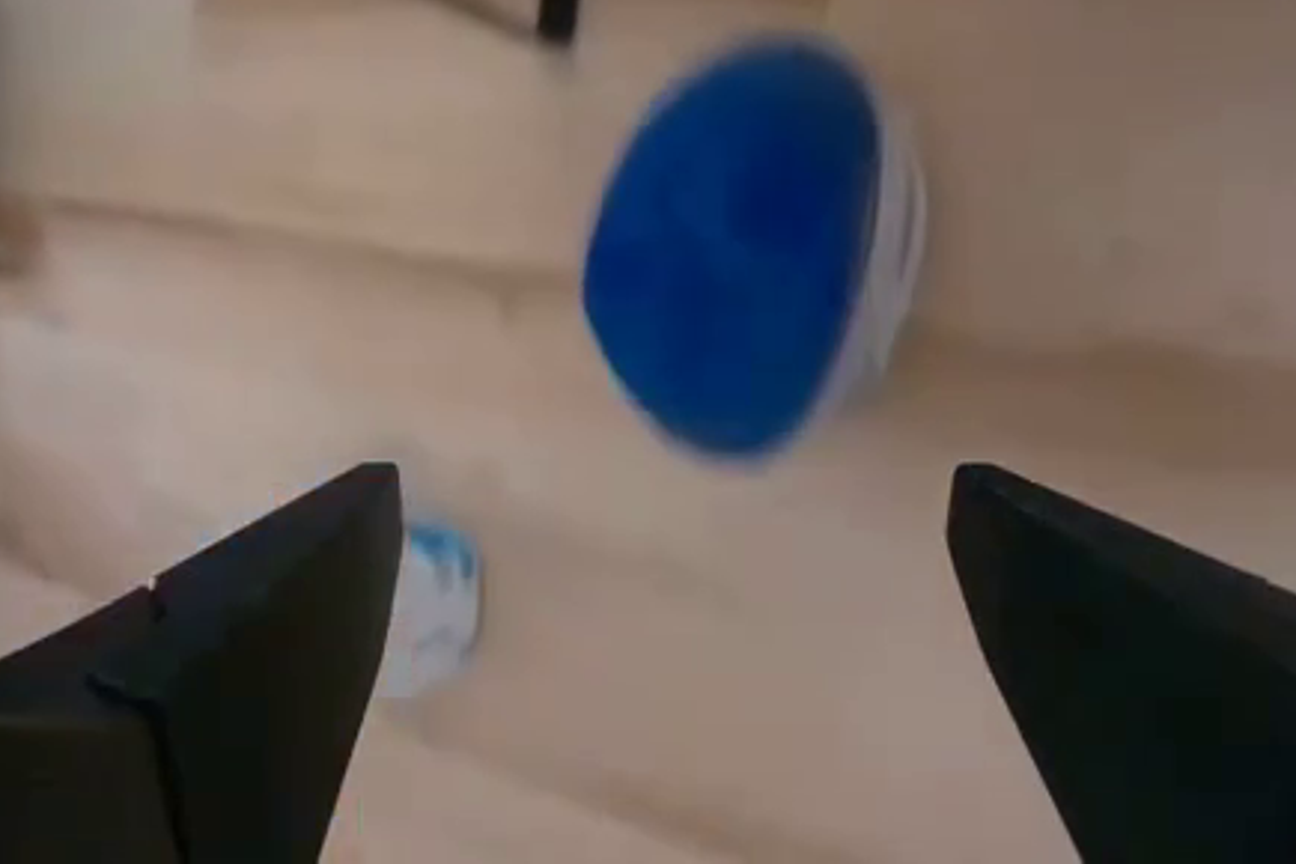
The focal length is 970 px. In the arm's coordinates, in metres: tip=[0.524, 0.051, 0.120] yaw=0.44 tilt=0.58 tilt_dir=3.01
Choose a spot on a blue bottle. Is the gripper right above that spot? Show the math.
Blue bottle: at (743, 290)
Spot straight below the gripper: (830, 427)
Offset right in the image ≈ -0.005 m
Offset up in the image ≈ 0.022 m
Image right, in the arm's axes = (cos(yaw), sin(yaw)) = (cos(0.44), sin(0.44)) = (0.905, 0.426)
Image up, in the arm's axes = (-sin(yaw), cos(yaw)) = (-0.426, 0.905)
Move = offset right × image right + offset up × image up = -0.005 × (0.905, 0.426) + 0.022 × (-0.426, 0.905) = (-0.014, 0.018) m
New position = tip + move = (0.524, 0.051) + (-0.014, 0.018) = (0.510, 0.069) m
Distance to move = √((-0.014)² + 0.018²) = 0.023 m
Lined up (within 0.02 m)? 0.023 ≥ 0.02, so no
